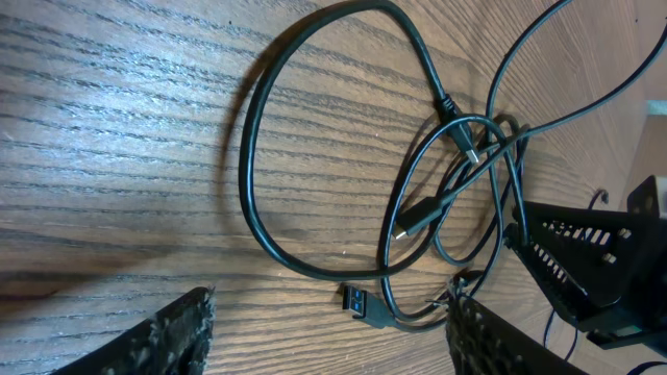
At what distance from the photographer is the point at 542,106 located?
30.7cm

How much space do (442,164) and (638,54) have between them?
601 mm

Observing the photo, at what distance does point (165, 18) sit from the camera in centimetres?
9.3

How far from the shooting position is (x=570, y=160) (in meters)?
0.41

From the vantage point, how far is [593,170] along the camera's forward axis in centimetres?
51.5

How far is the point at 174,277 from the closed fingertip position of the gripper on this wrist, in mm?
54

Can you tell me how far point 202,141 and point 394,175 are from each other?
10.2 centimetres

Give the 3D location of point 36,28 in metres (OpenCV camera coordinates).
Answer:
(-0.068, -0.036, 0.077)

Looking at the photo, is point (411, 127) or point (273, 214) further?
point (411, 127)

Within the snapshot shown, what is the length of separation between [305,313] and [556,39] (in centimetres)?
31.4

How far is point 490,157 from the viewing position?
0.22m

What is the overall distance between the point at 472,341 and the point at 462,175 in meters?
0.16

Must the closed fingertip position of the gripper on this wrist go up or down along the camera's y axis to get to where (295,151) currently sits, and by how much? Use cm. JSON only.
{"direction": "up", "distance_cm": 4.8}

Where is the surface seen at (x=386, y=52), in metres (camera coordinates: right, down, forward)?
(0.024, -0.062, 0.154)

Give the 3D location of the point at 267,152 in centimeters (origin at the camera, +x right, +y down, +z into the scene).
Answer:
(-2.4, -1.3, 12.4)

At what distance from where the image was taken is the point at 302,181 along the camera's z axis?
5.42 inches

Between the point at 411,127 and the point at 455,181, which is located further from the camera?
the point at 455,181

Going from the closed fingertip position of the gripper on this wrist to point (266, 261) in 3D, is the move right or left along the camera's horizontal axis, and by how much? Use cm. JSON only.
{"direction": "left", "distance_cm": 2.6}

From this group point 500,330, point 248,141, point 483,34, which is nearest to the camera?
point 500,330

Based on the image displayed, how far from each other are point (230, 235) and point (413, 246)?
0.400ft

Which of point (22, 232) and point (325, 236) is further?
point (325, 236)

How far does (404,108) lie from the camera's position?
172 millimetres

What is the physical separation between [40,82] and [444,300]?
0.816 ft

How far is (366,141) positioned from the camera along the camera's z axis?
0.16 metres

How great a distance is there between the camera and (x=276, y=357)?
0.15 m

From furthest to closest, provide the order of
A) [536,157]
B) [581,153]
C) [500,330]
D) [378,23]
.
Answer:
[581,153] > [536,157] > [378,23] > [500,330]

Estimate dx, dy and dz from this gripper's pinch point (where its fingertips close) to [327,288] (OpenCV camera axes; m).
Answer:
(-0.002, 0.014, 0.066)
